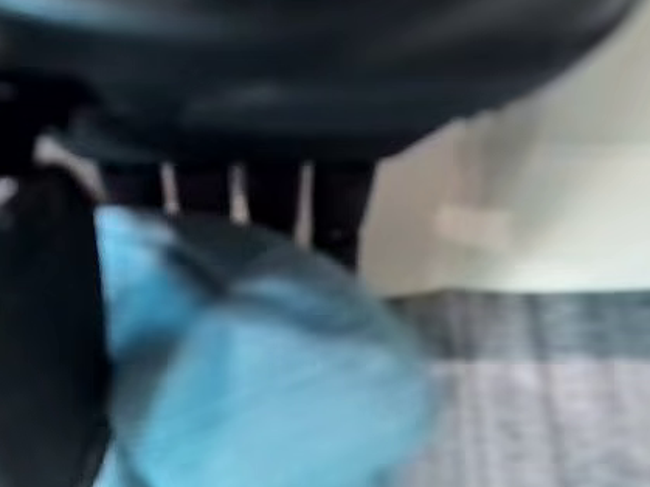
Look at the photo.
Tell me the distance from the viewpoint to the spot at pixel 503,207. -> ~25.5 cm.
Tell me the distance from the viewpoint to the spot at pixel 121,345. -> ~8.7 cm.
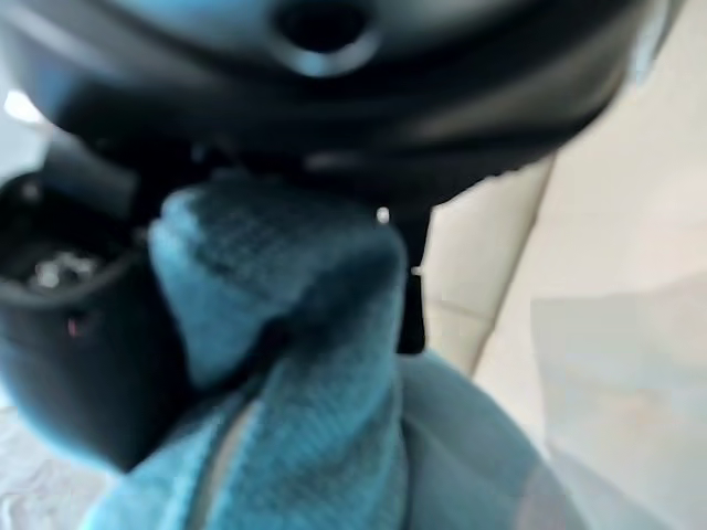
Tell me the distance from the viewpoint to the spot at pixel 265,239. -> ~6.1 cm.
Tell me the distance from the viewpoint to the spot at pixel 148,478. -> ~6.7 cm.
